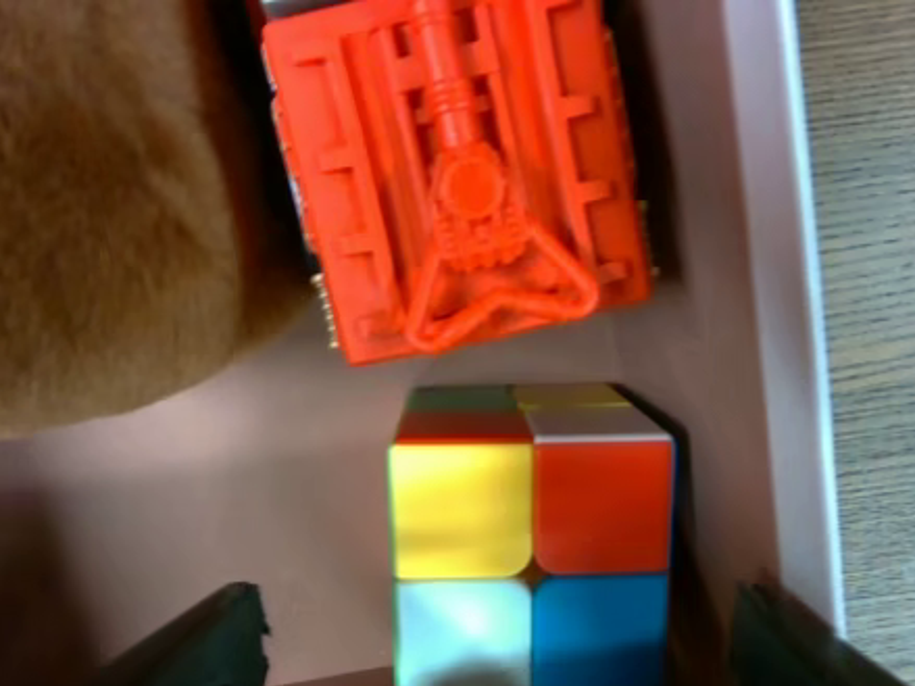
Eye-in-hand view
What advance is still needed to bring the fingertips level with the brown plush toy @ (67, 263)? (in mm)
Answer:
15mm
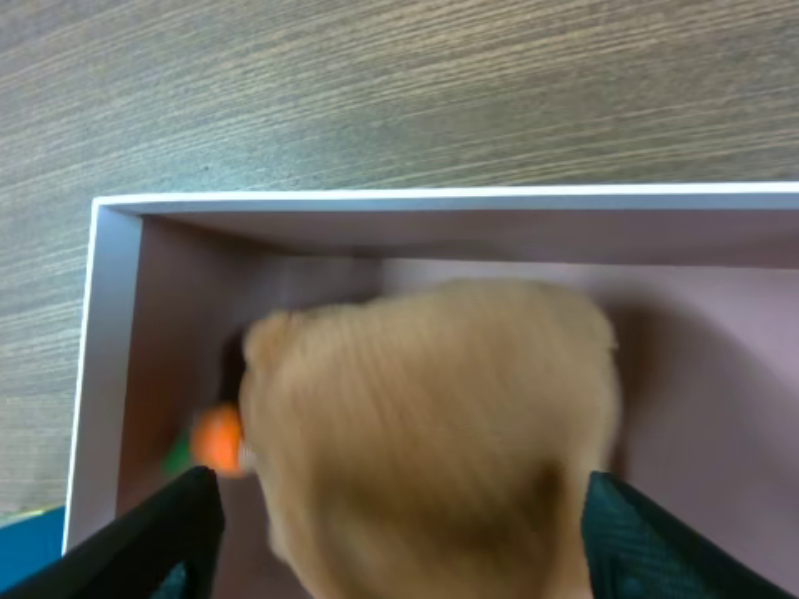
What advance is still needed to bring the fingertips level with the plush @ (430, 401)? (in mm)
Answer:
26mm
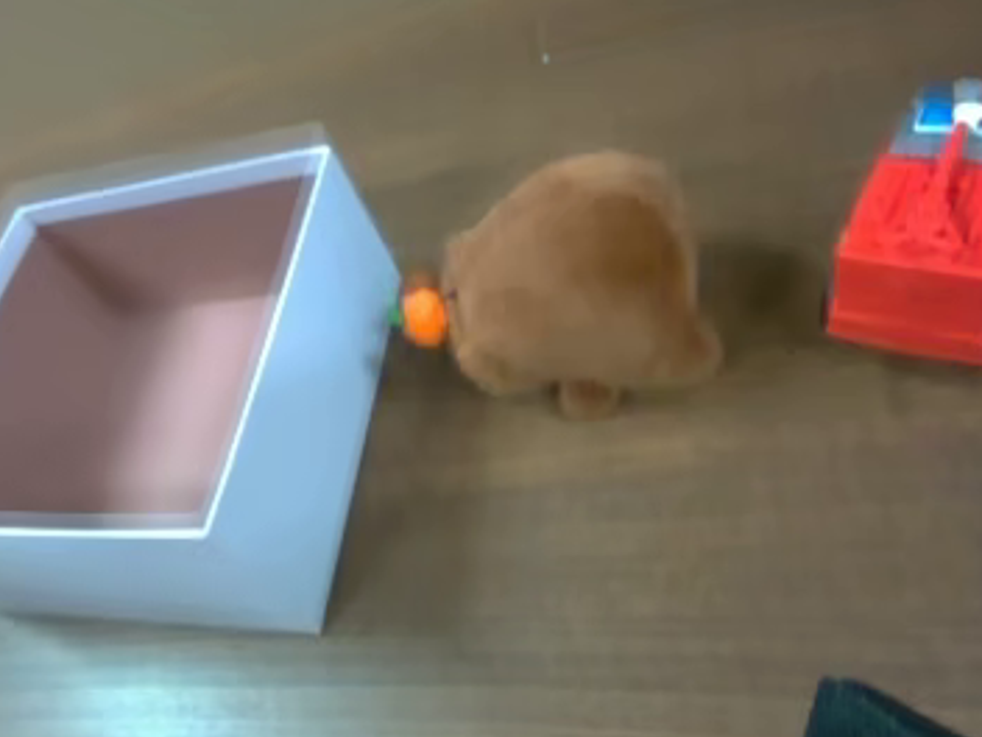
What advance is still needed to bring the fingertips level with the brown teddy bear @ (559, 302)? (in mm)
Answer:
239mm
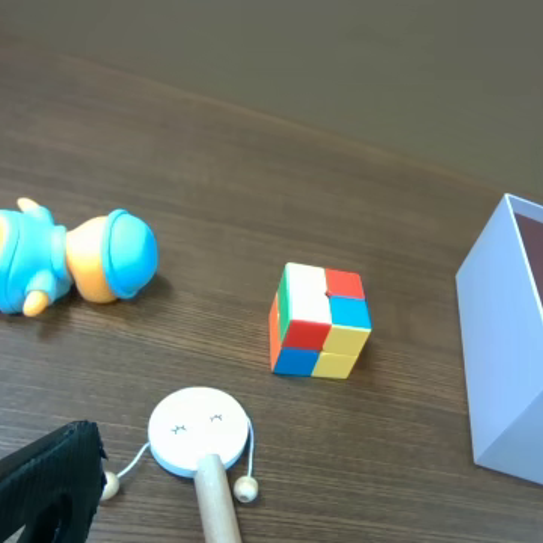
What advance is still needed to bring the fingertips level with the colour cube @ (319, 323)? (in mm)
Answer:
168mm
